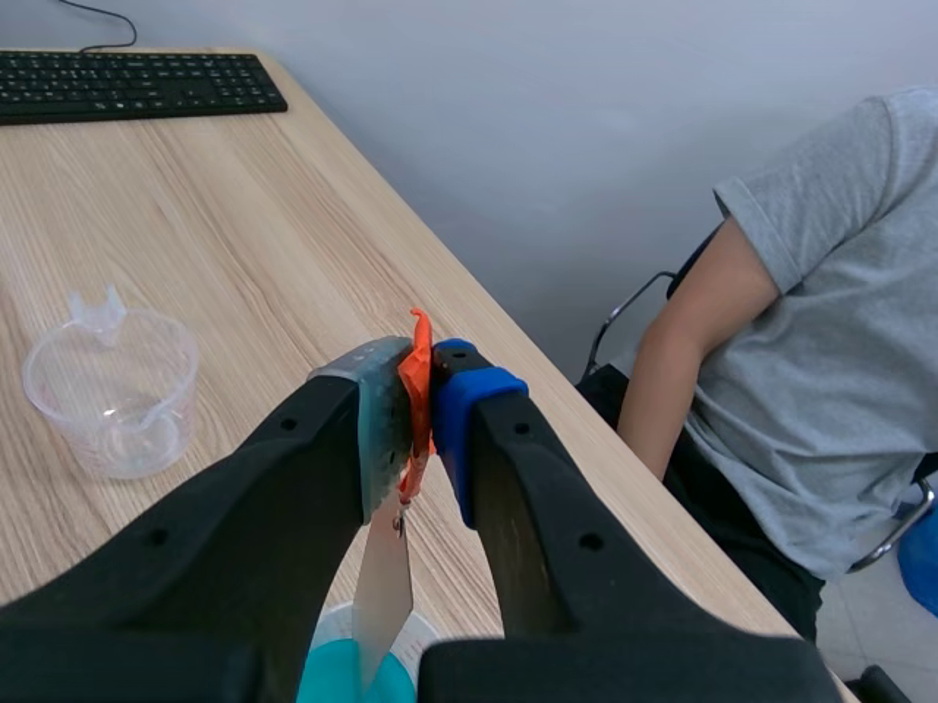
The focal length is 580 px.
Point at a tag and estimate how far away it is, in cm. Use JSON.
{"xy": [416, 399], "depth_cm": 12.1}
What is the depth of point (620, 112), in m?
0.834
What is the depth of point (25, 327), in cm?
43.9
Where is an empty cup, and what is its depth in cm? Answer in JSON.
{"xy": [112, 390], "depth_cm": 41.8}
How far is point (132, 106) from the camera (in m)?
0.626
